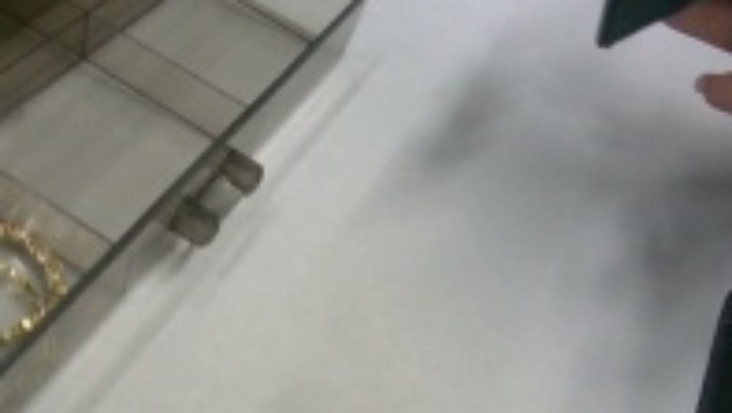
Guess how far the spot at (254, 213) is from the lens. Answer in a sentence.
Its depth is about 9.6 inches.

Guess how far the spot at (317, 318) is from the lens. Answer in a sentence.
Its depth is about 8.9 inches.

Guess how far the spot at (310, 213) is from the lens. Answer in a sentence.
Its depth is about 9.9 inches.

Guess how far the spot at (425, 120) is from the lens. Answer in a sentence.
Its depth is about 12.0 inches.

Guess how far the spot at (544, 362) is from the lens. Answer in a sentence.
Its depth is about 9.5 inches.

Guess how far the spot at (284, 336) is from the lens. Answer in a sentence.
Its depth is about 8.5 inches.

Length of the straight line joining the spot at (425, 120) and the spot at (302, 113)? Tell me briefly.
approx 1.8 inches

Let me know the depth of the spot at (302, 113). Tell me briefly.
Depth: 11.2 inches.

